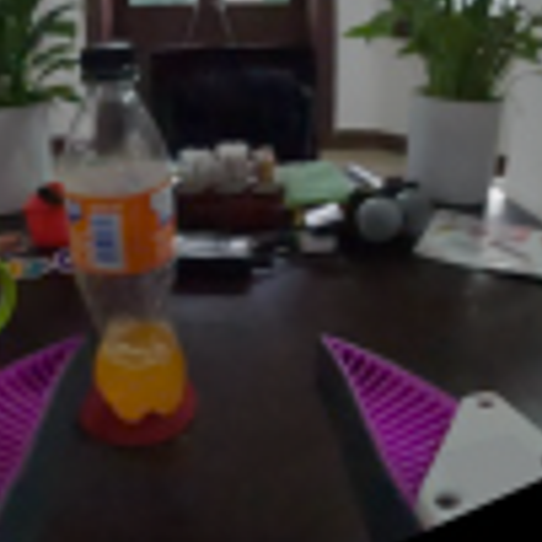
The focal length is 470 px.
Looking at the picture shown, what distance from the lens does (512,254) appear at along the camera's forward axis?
0.539 m

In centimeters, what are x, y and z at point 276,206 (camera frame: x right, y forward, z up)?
(0.8, 61.5, 8.4)

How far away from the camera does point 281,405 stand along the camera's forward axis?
34.5 cm

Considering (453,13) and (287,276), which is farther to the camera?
(453,13)

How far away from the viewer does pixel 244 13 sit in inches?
129.33

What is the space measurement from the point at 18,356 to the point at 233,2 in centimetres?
359.7

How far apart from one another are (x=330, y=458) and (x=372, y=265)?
0.930 feet

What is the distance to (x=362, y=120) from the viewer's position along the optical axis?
351.3 centimetres

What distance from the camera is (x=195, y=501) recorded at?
10.36 inches

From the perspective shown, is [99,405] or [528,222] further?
[528,222]

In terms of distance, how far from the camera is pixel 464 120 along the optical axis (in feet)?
2.054

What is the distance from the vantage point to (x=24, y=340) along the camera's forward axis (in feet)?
1.247

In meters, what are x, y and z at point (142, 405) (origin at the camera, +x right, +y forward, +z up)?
(-0.080, 0.292, -0.091)

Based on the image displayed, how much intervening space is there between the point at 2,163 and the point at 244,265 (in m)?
0.381

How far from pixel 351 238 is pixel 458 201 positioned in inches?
8.99

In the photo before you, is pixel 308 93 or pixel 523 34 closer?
pixel 523 34

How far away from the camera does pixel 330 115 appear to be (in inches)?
135.28

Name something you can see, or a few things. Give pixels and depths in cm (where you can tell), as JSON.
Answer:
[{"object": "dark table", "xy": [265, 464], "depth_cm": 29.3}, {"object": "dark tray", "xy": [260, 206], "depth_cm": 61.3}, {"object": "clear plastic bottle", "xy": [120, 195]}]
